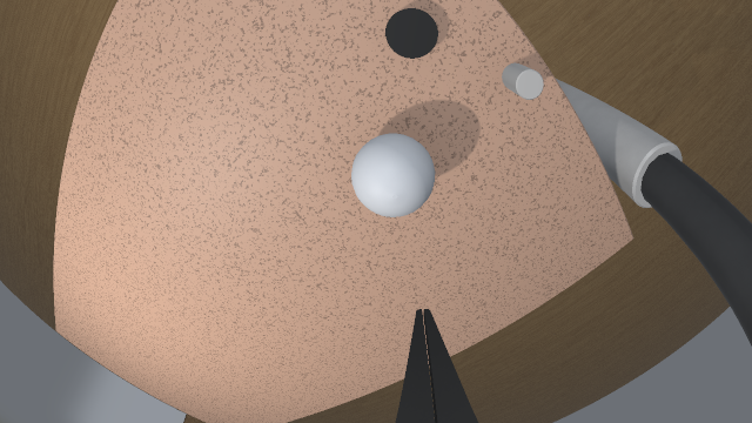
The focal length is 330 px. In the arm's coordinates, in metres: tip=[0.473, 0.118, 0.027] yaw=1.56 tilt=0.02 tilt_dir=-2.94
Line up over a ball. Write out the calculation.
Ball: pixel (393, 175)
Where the gripper would land: (406, 188)
Error right in the picture ≈ -0.010 m
Error up in the picture ≈ 0.011 m
Picture right, in the arm's axes = (cos(yaw), sin(yaw)) = (cos(1.56), sin(1.56)) = (0.011, 1.000)
Picture up, in the arm's axes = (-sin(yaw), cos(yaw)) = (-1.000, 0.011)
Move = error right × picture right + error up × picture up = -0.010 × (0.011, 1.000) + 0.011 × (-1.000, 0.011) = (-0.011, -0.010) m
Target = tip + move = (0.473, 0.118) + (-0.011, -0.010) = (0.462, 0.108) m
Length of the move = √((-0.011)² + (-0.010)²) = 0.015 m
Lined up already (within 0.02 m)? 0.015 < 0.02, so yes
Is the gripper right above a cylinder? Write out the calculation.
Cylinder: pixel (523, 81)
Where the gripper would land: (406, 188)
Error right in the picture ≈ 0.098 m
Error up in the picture ≈ 0.076 m
Picture right, in the arm's axes = (cos(yaw), sin(yaw)) = (cos(1.56), sin(1.56)) = (0.011, 1.000)
Picture up, in the arm's axes = (-sin(yaw), cos(yaw)) = (-1.000, 0.011)
Move = error right × picture right + error up × picture up = 0.098 × (0.011, 1.000) + 0.076 × (-1.000, 0.011) = (-0.075, 0.099) m
Target = tip + move = (0.473, 0.118) + (-0.075, 0.099) = (0.398, 0.217) m
Length of the move = √((-0.075)² + 0.099²) = 0.124 m
Lined up (within 0.02 m)? 0.124 ≥ 0.02, so no
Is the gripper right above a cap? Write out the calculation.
Cap: pixel (411, 33)
Where the gripper would land: (406, 188)
Error right in the picture ≈ 0.010 m
Error up in the picture ≈ 0.110 m
Picture right, in the arm's axes = (cos(yaw), sin(yaw)) = (cos(1.56), sin(1.56)) = (0.011, 1.000)
Picture up, in the arm's axes = (-sin(yaw), cos(yaw)) = (-1.000, 0.011)
Move = error right × picture right + error up × picture up = 0.010 × (0.011, 1.000) + 0.110 × (-1.000, 0.011) = (-0.110, 0.011) m
Target = tip + move = (0.473, 0.118) + (-0.110, 0.011) = (0.363, 0.129) m
Length of the move = √((-0.110)² + 0.011²) = 0.111 m
Lined up (within 0.02 m)? 0.111 ≥ 0.02, so no
